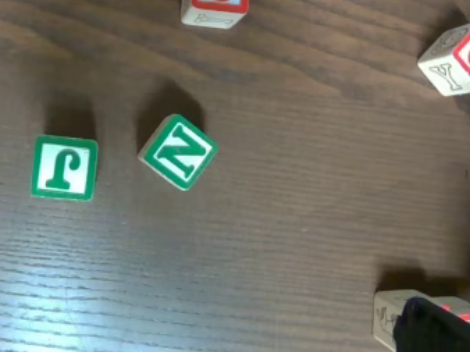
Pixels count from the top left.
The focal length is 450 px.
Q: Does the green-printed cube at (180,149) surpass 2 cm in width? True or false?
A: True.
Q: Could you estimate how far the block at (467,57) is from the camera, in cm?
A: 25.4 cm.
